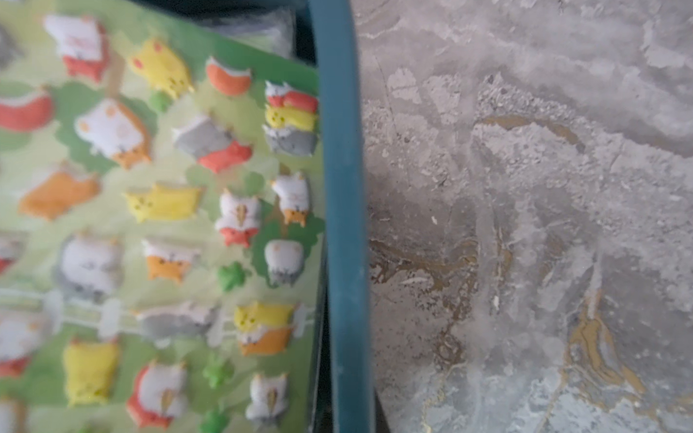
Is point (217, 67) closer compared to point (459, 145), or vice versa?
point (217, 67)

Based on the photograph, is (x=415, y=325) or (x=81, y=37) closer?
(x=81, y=37)

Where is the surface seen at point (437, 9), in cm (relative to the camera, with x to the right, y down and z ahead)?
(3.9, -8.3, 13.9)

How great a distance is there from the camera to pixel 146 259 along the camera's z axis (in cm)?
7.1

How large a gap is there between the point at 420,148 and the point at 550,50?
0.061m

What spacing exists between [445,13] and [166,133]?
12.3 centimetres

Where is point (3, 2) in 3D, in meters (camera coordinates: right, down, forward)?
(-0.065, -0.038, 0.064)

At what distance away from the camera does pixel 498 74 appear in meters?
0.131

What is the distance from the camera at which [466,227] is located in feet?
0.431

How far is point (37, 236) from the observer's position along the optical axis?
66 millimetres

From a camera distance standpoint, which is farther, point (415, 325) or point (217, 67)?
point (415, 325)

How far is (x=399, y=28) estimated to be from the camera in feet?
0.470

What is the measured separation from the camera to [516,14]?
0.428 feet

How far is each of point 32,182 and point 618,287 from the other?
17.2cm

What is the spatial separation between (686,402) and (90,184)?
0.188 m

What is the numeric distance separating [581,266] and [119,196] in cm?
14.7

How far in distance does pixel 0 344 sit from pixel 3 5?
60 millimetres

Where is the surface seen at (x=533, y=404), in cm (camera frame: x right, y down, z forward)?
(7.1, 6.7, 12.1)

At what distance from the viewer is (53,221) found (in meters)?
0.067

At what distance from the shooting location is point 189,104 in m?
0.071

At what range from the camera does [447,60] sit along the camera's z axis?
5.39 inches
